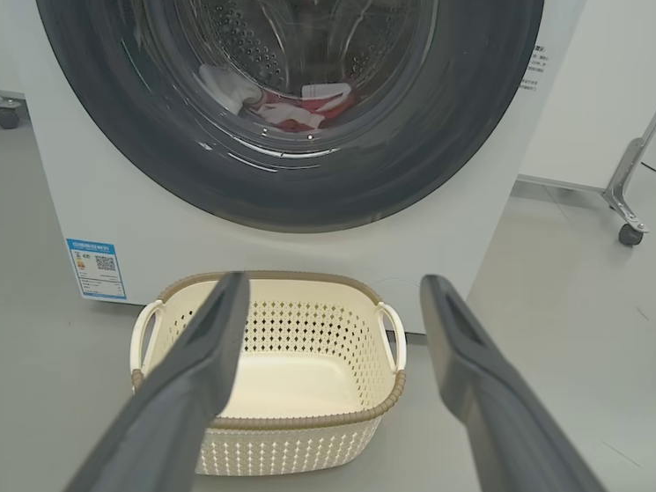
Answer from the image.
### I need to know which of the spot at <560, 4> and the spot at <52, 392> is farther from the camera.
The spot at <52, 392>.

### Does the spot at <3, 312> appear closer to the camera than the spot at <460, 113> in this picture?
Nope.

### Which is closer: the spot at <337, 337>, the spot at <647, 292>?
The spot at <337, 337>.

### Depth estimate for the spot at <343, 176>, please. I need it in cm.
Approx. 47.3 centimeters.

